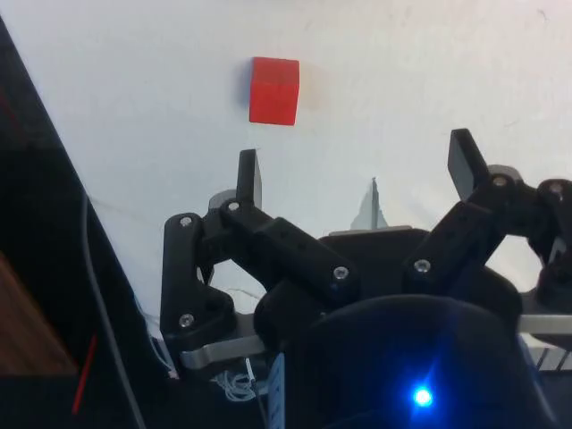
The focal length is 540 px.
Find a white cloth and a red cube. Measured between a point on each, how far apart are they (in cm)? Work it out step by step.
White cloth: pixel (428, 71), depth ≈ 58.4 cm
Red cube: pixel (273, 90), depth ≈ 54.4 cm
Difference across the image ≈ 16.8 cm
Depth difference = 58.4 − 54.4 = 4.0 cm
Total distance = √(difference across the image² + depth difference²) = √(16.8² + 4.0²) = 17.3 cm
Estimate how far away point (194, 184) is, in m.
0.705
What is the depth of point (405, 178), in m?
0.693
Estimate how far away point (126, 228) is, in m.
0.768
